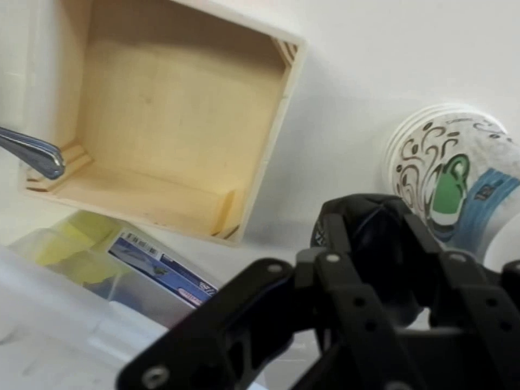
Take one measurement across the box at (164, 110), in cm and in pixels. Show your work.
True size: about 13.1 cm
Opposite edges: (28, 78), (275, 136)
Size in pixels = sqrt((275 - 28)^2 + (136 - 78)^2) = 254 px
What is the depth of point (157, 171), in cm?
29.4
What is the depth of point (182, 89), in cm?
26.9
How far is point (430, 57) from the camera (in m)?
0.271
